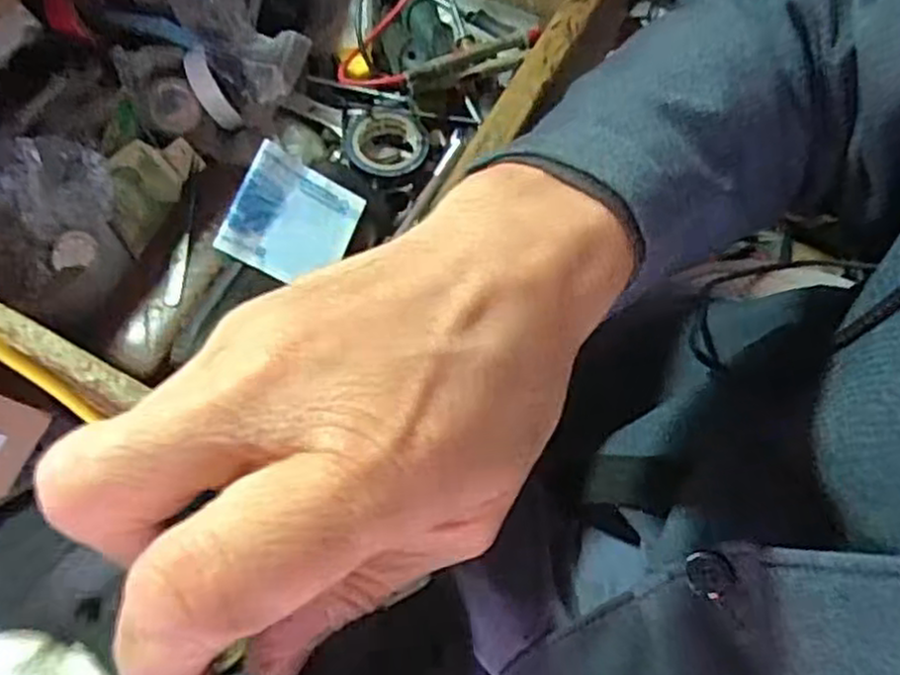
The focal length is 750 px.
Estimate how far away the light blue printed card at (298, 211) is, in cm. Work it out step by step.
Edge pixels: (235, 194), (346, 250)
Real span ≈ 7.2 cm
Span in pixels = √((346 − 235)² + (250 − 194)²) = 124 px
Distance = focal length × real span ÷ span in pixels = 750 × 7.2 ÷ 124 = 43.5 cm
